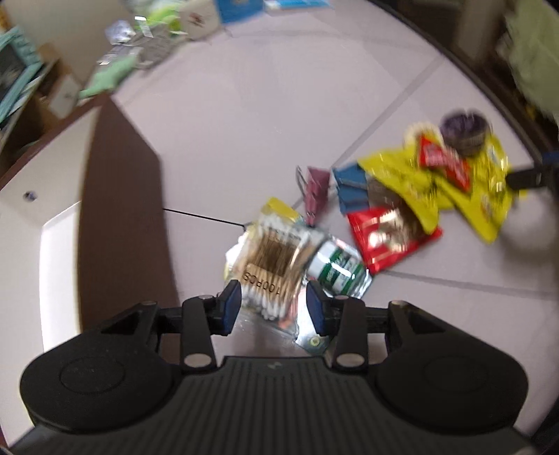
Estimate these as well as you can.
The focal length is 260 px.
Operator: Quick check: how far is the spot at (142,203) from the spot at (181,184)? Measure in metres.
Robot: 0.07 m.
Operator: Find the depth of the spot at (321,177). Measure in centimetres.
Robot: 20 cm.
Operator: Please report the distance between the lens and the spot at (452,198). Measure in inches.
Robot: 8 in.
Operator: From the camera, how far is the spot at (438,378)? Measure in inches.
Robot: 2 in.
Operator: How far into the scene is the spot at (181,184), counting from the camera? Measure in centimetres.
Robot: 27 cm.
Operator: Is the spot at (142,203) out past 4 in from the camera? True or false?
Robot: True.
